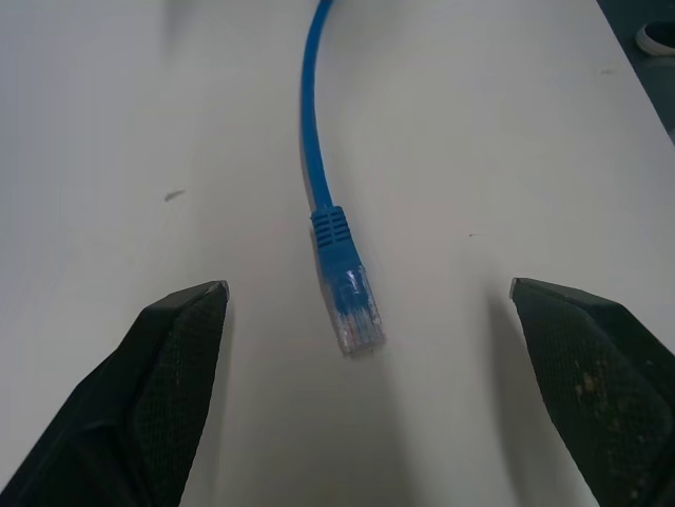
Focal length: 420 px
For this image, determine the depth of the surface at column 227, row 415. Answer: about 9.9 centimetres
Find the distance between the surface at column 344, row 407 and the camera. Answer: about 9.9 centimetres
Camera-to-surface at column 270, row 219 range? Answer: about 11.9 centimetres
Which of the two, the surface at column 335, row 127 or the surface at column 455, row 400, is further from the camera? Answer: the surface at column 335, row 127
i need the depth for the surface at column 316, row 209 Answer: about 11.5 centimetres
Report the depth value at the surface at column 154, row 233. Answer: about 12.0 centimetres
